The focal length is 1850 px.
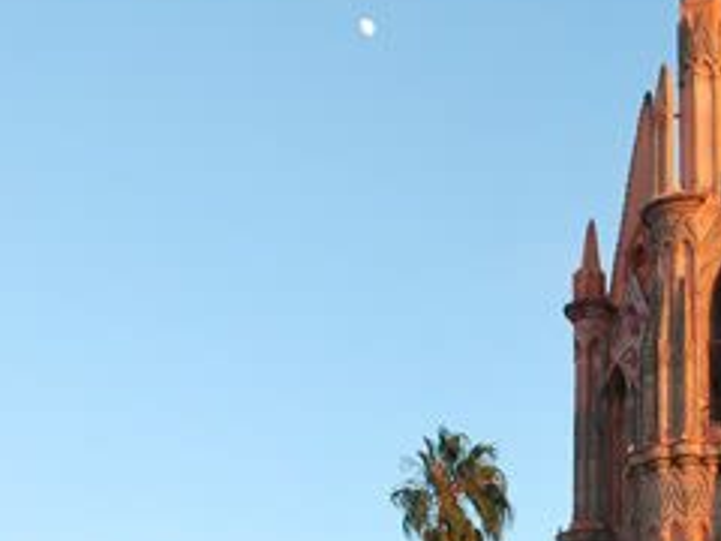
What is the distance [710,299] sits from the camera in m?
41.8

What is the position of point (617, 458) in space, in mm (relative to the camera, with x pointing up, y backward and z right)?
(-4552, -44564, 6208)

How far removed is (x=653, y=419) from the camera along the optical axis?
1579 inches

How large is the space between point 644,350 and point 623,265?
21.7 ft

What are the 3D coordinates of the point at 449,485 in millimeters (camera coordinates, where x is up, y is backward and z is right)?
(-5160, -44720, 2148)

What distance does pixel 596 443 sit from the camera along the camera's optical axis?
44.5 metres

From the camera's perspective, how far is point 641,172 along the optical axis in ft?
161

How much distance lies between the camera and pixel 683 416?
3949cm

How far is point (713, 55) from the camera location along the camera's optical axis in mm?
44510

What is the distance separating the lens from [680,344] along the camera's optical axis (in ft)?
133

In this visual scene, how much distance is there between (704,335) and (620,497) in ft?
18.2

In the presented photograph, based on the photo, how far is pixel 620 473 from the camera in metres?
44.4

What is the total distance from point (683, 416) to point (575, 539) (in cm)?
533

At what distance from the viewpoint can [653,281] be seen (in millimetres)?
42550

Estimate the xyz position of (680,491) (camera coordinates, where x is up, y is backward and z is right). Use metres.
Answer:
(-4.66, -38.62, 6.72)
